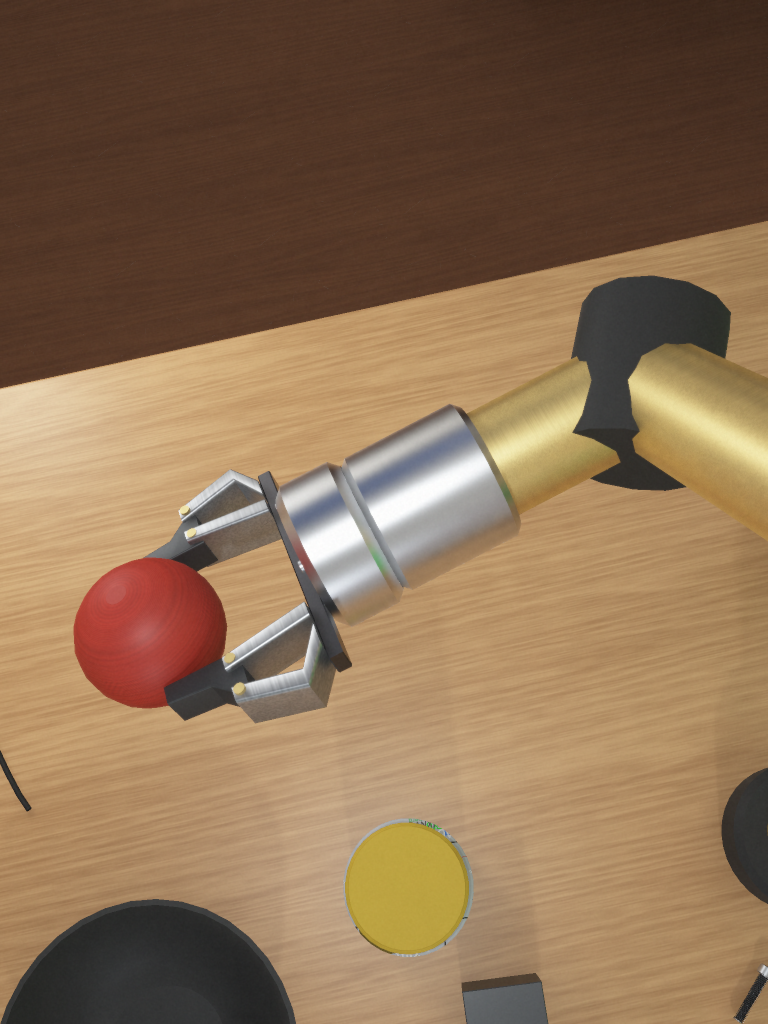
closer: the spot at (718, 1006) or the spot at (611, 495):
The spot at (718, 1006)
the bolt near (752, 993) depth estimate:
56.6 cm
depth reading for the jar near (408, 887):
51.0 cm
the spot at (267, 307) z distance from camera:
176.0 cm
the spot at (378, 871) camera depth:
51.3 cm
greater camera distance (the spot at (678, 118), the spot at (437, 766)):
The spot at (678, 118)
